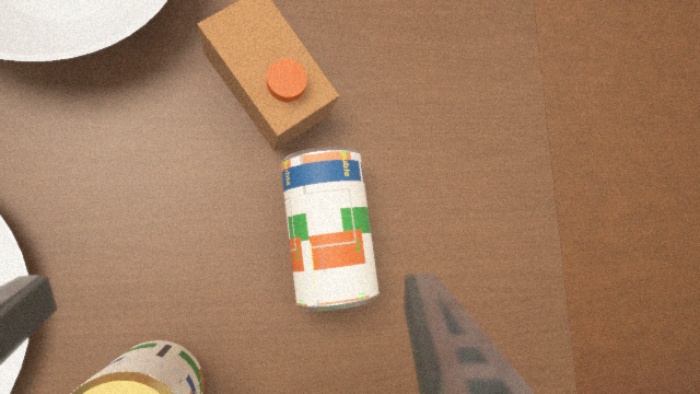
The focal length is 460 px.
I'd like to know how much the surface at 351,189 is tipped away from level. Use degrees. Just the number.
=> 30
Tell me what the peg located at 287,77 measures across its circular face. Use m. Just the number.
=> 0.030
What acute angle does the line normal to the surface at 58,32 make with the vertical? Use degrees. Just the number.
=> 40
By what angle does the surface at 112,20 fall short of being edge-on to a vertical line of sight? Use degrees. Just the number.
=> 49
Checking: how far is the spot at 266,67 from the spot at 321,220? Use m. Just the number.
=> 0.127
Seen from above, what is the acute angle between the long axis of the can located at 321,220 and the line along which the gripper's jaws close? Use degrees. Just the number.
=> 83
